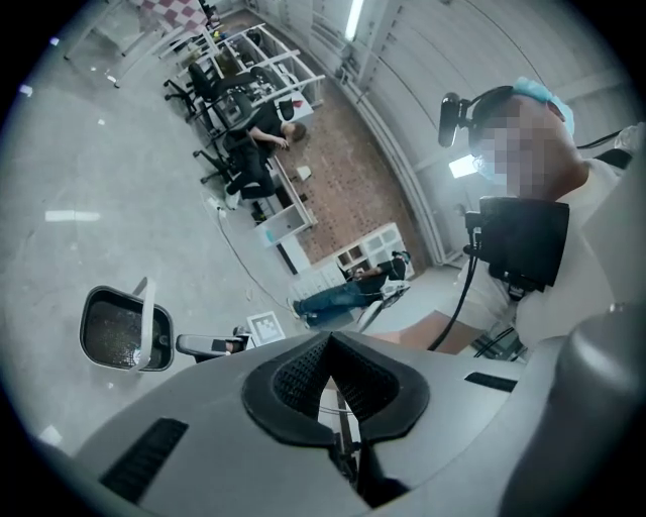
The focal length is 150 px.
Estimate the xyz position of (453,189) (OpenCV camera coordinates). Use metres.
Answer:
(1.915, -1.039, 1.795)

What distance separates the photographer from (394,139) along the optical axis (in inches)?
77.04

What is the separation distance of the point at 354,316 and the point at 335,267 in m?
0.757

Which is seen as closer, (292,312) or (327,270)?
(292,312)

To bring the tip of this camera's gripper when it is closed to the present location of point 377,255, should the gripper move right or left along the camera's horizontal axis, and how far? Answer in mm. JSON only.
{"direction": "right", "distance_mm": 801}

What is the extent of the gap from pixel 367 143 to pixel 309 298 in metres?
2.772

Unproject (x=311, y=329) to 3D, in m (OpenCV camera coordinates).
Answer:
(-0.199, 0.939, 1.886)

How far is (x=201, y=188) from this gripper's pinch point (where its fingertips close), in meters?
1.634

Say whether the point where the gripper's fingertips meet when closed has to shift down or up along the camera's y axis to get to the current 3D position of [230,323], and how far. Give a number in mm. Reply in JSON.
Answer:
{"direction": "down", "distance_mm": 339}

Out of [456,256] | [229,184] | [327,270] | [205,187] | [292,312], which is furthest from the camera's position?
[456,256]

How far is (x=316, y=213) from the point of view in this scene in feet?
8.144

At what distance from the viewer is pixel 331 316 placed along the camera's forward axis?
1891 mm

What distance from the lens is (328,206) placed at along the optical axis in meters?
2.478

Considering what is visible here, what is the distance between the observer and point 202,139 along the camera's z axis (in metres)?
1.344

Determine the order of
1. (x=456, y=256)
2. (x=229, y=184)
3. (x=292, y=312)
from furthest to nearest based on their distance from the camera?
(x=456, y=256) → (x=292, y=312) → (x=229, y=184)

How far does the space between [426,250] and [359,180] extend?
1853 mm

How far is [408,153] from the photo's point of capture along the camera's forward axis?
221.6cm

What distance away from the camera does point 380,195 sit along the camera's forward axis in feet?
8.157

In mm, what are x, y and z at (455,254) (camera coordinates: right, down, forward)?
(2340, -57, 2288)

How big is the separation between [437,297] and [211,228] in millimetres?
2901

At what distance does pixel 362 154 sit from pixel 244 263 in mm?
2557

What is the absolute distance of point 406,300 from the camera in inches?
92.85

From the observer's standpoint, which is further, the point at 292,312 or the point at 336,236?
the point at 336,236

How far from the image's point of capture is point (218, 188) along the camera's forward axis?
1377mm

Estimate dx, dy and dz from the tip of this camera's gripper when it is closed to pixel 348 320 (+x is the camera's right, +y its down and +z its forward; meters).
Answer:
(0.298, 0.810, 1.897)

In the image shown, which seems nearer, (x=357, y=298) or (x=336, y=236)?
(x=357, y=298)

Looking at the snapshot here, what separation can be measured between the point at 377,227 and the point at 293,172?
1.729 meters
